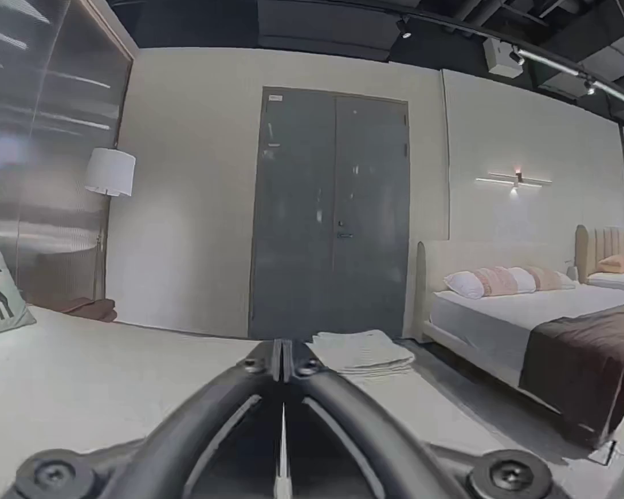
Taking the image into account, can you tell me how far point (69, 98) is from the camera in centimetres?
173.5

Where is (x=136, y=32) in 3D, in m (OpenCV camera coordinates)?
(-1.879, -2.264, 2.590)

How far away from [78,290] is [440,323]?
9.641 feet

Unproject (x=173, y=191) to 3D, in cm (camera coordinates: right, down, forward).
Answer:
(-123.9, -49.8, 271.0)

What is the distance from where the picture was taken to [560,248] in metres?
3.242

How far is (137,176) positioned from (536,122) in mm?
4493

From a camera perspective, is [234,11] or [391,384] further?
[234,11]

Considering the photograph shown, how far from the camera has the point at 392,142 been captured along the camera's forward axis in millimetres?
2968

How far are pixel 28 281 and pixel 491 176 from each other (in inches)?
163.08

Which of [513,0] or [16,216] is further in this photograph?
[513,0]

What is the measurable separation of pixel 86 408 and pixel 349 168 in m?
2.738

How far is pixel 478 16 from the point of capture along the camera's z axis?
2.677m

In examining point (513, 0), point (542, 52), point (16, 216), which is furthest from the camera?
point (513, 0)

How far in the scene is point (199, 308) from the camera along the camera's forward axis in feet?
9.112

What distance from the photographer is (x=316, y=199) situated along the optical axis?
2.893 meters

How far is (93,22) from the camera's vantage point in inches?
69.08

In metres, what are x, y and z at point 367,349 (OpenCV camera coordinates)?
(0.196, 0.357, 1.124)

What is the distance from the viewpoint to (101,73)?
210.4 centimetres

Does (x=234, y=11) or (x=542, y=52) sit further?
(x=234, y=11)

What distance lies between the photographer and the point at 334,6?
6.953ft

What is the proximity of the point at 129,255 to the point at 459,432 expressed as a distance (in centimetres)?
286.1

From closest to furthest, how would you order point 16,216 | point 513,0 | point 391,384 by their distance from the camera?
point 391,384 < point 16,216 < point 513,0

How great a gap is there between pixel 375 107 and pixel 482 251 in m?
1.748
